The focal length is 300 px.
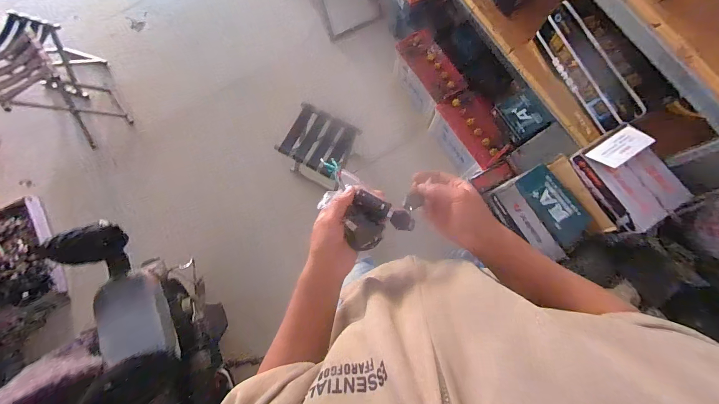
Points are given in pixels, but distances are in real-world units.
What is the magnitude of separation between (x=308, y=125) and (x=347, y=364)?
111.1cm

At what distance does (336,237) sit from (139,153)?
5.230ft

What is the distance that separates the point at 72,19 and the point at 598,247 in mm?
2664

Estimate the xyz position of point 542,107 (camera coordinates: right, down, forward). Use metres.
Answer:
(0.773, -0.400, 1.289)

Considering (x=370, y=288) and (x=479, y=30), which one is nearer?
(x=370, y=288)

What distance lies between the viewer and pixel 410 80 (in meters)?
1.495

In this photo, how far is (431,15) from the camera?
4.829ft

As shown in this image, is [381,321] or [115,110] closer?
[381,321]

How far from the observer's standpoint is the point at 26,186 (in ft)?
4.656

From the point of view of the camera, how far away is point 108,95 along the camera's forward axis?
1607 millimetres

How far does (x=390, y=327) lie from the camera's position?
301mm

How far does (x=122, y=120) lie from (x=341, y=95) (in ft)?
4.468

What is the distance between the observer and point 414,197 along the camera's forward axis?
0.429 meters

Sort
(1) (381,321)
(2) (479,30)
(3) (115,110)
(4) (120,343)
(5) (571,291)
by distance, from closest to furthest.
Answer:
(1) (381,321) < (5) (571,291) < (4) (120,343) < (2) (479,30) < (3) (115,110)

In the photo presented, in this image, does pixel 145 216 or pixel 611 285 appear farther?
pixel 145 216

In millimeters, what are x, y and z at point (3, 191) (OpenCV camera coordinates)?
(-1567, -48, 1340)

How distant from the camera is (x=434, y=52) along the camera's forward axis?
1.423 metres

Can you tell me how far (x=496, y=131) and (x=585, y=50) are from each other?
1.304 feet

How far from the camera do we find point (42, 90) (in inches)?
57.34

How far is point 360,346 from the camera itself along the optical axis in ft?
0.977

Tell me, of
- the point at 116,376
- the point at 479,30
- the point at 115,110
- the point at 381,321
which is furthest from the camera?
the point at 115,110

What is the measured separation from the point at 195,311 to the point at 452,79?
58.25 inches

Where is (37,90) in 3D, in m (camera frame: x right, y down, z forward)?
(-1.503, -0.518, 1.420)
